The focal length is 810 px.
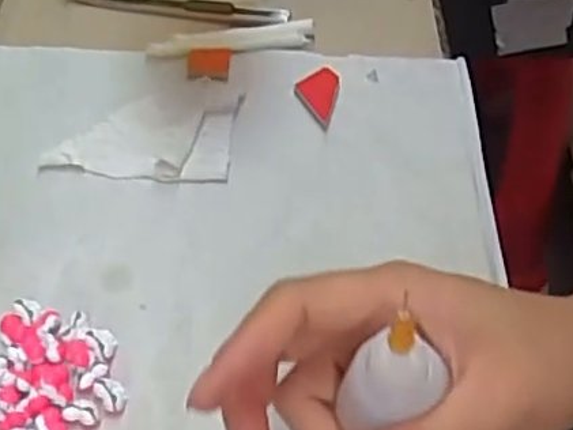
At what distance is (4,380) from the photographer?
305 mm

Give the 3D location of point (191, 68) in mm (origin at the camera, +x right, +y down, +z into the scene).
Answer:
(-49, -76, 412)

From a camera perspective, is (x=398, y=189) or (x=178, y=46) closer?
(x=398, y=189)

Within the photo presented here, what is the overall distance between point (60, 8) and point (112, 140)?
13.3cm

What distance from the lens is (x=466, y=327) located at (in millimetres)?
245

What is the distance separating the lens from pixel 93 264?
13.50 inches

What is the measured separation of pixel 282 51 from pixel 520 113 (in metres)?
0.546

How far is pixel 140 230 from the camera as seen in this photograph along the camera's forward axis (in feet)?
1.165

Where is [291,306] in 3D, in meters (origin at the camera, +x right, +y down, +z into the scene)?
(0.001, 0.026, 0.232)

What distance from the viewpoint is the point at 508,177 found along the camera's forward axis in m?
0.957

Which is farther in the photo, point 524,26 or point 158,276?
point 524,26

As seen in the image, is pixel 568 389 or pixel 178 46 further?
pixel 178 46

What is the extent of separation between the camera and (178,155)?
0.382 m

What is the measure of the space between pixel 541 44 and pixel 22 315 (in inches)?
23.26

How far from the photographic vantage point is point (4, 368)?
0.307 m

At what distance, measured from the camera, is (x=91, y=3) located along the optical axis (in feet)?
1.504

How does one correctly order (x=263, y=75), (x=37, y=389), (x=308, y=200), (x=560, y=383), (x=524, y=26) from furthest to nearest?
(x=524, y=26) > (x=263, y=75) > (x=308, y=200) > (x=37, y=389) > (x=560, y=383)

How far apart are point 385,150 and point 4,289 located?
18.5 cm

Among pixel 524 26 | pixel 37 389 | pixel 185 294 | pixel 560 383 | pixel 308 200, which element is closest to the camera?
pixel 560 383

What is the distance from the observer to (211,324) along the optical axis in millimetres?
326

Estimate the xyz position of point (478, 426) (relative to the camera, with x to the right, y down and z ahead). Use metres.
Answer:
(0.051, 0.057, 0.233)

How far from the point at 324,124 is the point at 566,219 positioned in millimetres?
714

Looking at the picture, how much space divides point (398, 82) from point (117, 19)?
0.164 meters
